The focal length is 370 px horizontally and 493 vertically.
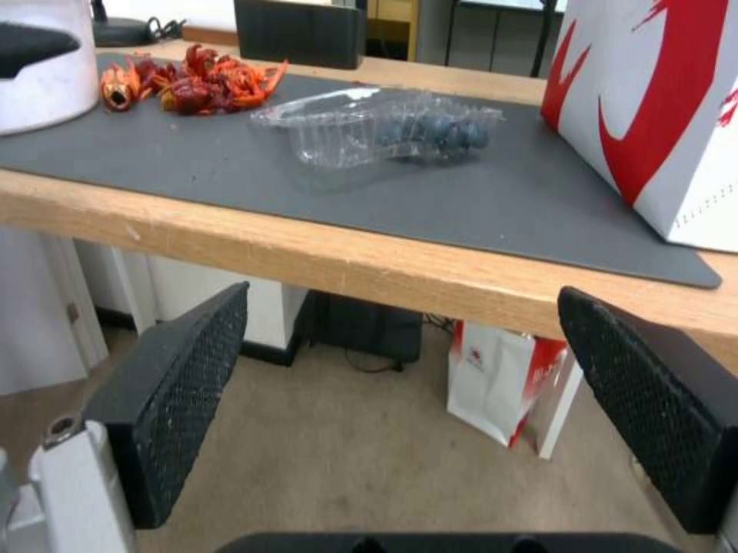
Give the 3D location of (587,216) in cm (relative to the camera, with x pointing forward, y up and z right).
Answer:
(31.3, 4.2, 18.5)

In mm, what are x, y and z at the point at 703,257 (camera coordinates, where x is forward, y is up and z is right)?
(279, 14, 253)

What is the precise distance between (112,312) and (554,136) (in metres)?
1.503

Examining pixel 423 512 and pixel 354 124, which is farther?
pixel 423 512

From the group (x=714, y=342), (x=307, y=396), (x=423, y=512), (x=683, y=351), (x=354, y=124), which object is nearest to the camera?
(x=683, y=351)

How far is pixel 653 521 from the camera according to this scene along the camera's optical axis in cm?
105.6

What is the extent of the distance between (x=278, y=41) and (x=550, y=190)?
0.557m

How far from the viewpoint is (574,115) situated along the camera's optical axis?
418 millimetres

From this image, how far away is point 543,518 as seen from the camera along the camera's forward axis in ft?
3.388

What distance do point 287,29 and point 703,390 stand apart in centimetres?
74.1

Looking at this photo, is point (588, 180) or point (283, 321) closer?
point (588, 180)

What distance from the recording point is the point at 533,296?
0.233 metres

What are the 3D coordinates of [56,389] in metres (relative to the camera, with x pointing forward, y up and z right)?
(1.183, -0.259, -1.002)

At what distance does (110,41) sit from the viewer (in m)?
0.698

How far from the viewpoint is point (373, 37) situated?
246.3 cm

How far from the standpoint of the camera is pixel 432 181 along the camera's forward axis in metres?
0.342

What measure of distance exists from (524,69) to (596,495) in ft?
7.642

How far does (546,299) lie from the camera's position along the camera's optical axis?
231 millimetres

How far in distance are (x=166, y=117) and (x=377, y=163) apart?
250mm

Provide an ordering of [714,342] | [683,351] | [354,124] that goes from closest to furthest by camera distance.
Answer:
[683,351]
[714,342]
[354,124]

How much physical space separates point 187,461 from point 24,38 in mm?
223

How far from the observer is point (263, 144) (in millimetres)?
380

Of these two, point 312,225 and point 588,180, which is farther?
point 588,180
